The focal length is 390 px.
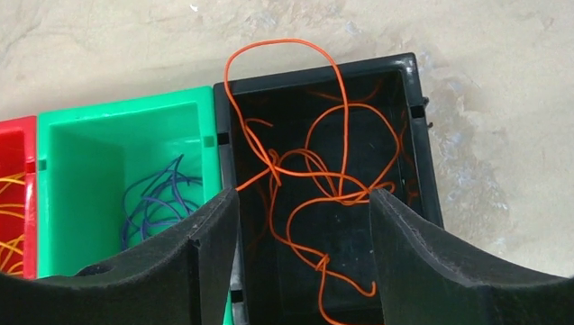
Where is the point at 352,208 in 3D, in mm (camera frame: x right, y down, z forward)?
(48, 34, 286)

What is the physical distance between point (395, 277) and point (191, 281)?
5.3 centimetres

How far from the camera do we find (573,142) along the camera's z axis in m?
0.265

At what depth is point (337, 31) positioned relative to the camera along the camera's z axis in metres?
0.310

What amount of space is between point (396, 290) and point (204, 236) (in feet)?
0.171

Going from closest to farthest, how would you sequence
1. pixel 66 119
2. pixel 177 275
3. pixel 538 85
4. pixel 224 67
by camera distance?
pixel 177 275
pixel 66 119
pixel 538 85
pixel 224 67

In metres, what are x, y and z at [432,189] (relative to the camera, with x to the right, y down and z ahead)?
(0.078, 0.014, 0.206)

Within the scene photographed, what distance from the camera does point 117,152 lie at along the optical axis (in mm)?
316

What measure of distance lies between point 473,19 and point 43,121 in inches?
12.29

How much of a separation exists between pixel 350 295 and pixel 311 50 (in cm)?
18.9

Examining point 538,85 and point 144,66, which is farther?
point 144,66

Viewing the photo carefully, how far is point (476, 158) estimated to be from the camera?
0.277 metres

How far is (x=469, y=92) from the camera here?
0.930 feet

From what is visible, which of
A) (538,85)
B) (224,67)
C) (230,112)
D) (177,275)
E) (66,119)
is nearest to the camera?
(177,275)

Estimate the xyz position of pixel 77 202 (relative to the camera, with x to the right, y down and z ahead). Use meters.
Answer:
(-0.141, 0.027, 0.270)

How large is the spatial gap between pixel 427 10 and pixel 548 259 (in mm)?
203

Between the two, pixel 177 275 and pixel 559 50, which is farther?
pixel 559 50

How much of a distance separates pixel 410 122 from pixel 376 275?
121 millimetres

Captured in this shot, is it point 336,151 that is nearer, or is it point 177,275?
point 177,275

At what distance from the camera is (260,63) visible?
1.047 feet

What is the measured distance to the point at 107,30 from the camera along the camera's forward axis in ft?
1.158

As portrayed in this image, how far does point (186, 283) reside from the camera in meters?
0.085

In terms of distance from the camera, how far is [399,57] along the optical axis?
21.7 centimetres
